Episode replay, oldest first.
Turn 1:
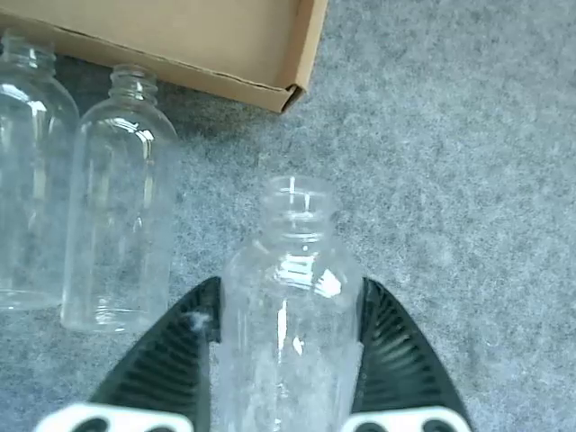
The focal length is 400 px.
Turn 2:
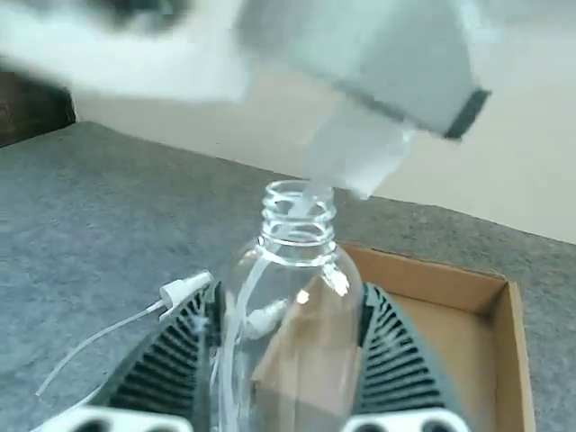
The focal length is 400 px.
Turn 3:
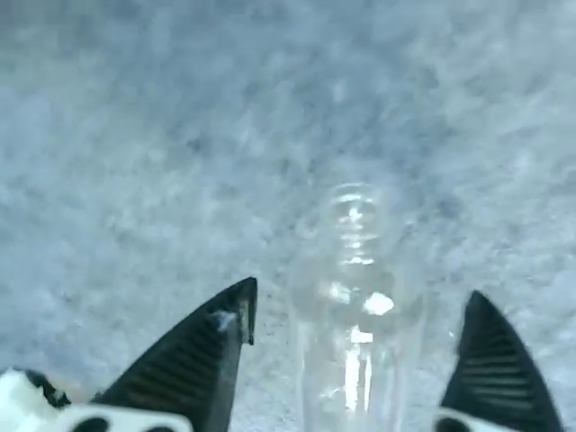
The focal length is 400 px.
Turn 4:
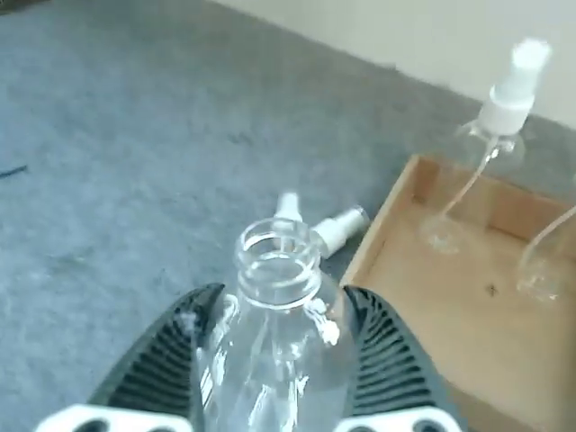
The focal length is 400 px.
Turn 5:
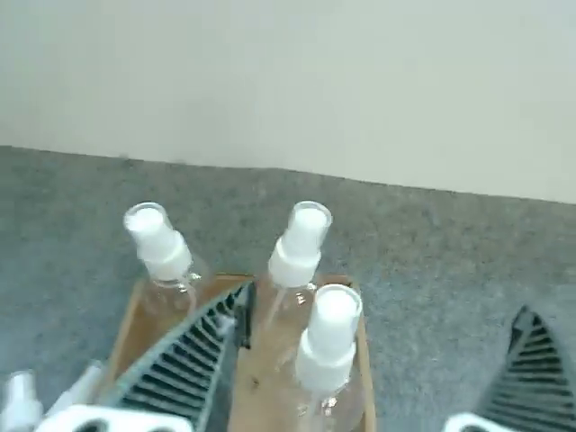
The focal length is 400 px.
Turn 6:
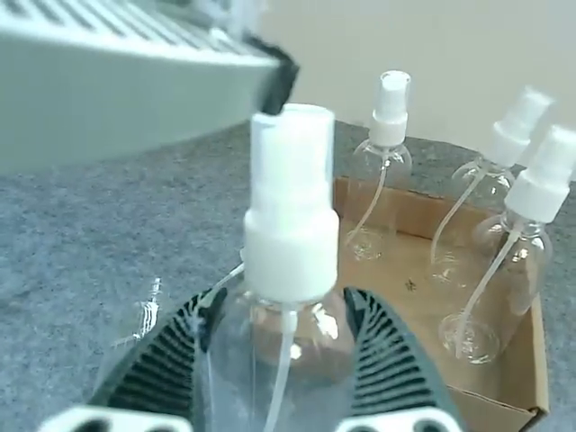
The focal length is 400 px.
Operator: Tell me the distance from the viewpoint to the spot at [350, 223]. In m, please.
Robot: 0.322
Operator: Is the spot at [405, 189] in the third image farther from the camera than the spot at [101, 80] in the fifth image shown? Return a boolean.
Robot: False
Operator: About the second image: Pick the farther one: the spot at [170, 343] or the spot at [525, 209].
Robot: spot at [525, 209]
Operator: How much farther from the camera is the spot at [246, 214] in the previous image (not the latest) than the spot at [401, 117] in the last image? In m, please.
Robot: 0.134
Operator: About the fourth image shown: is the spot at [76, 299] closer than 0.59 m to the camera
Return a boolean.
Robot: True
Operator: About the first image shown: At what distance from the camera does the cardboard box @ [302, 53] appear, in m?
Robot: 0.169
